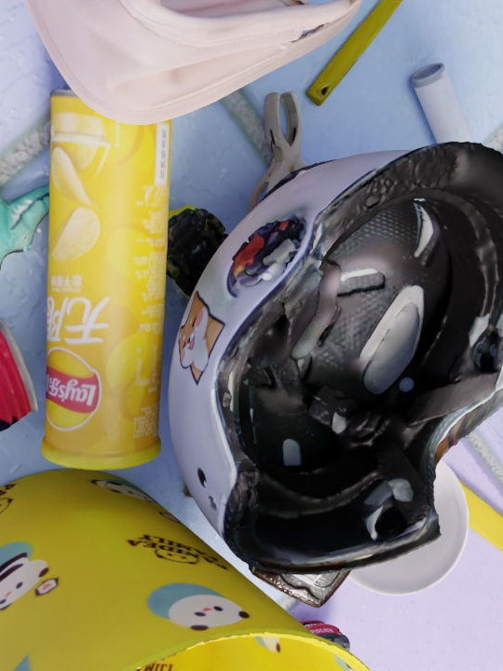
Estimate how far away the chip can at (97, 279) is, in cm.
50.5
